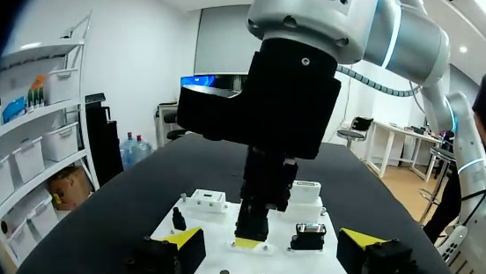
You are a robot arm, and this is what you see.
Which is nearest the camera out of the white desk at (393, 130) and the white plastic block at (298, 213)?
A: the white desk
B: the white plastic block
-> B
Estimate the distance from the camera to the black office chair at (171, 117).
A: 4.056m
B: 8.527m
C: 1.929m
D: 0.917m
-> C
